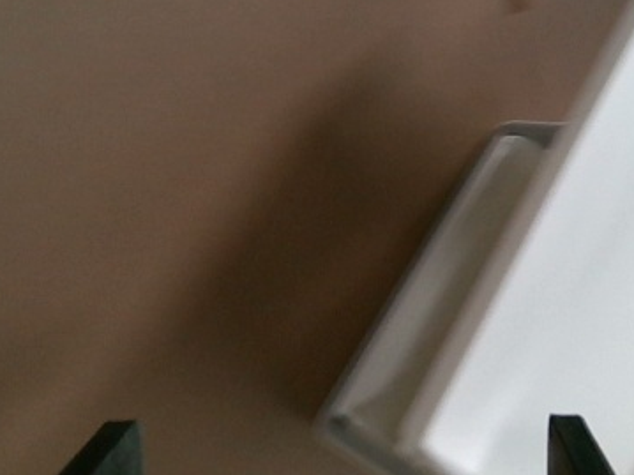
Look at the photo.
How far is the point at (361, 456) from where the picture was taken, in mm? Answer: 458 mm
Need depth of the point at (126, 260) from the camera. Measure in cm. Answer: 39.5 cm
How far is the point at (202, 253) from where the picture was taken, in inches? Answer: 16.6 in
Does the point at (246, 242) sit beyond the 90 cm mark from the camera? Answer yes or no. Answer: no
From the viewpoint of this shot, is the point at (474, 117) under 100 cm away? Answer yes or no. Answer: yes
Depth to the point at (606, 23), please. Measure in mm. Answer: 626 mm
